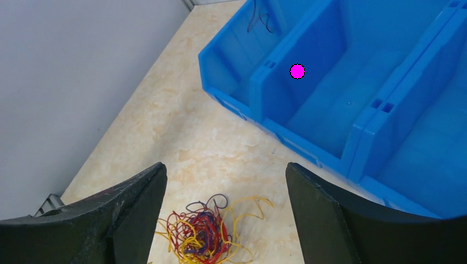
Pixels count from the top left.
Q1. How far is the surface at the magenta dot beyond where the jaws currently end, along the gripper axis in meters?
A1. 0.217

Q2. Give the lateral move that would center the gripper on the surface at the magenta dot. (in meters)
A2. right by 0.099

